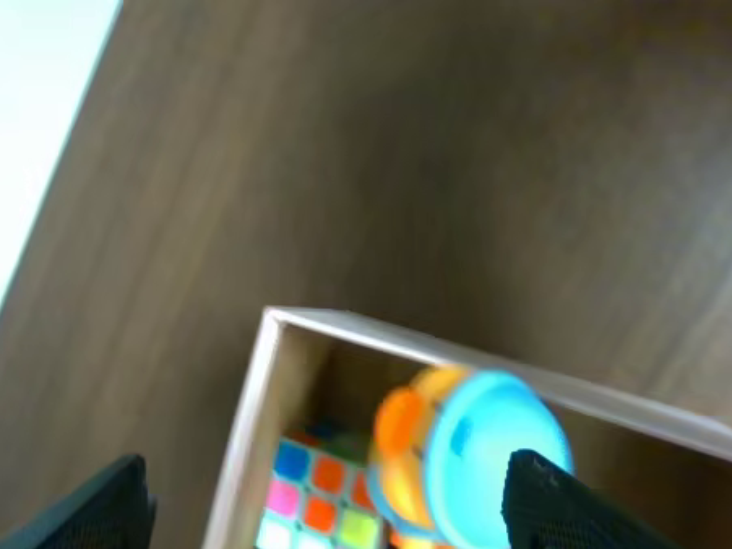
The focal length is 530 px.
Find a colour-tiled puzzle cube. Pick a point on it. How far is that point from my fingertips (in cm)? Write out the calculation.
Where the fingertips would meet: at (326, 480), depth ~ 9.5 cm
Colour-tiled puzzle cube: at (318, 543), depth ~ 24.2 cm
Ahead = object depth - fingertip depth = 24.2 - 9.5 = 14.7 cm
Right of the fingertips ~ -0.5 cm
Down from the fingertips ~ 8.1 cm
Distance = sqrt(ahead**2 + right**2 + down**2) = sqrt(14.7**2 + (-0.5)**2 + 8.1**2) = 16.8 cm
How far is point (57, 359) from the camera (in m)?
0.378
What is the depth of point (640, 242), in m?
0.255
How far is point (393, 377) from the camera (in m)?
0.291
